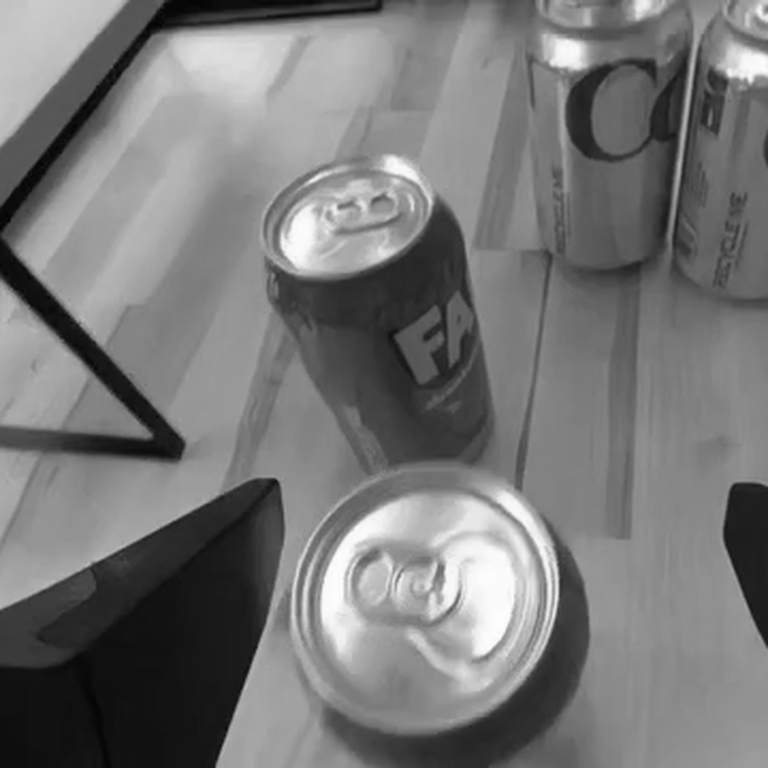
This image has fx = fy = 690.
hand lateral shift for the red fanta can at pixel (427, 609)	left by 1.3 cm
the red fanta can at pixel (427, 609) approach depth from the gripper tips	1.6 cm
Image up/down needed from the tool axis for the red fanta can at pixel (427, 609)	down
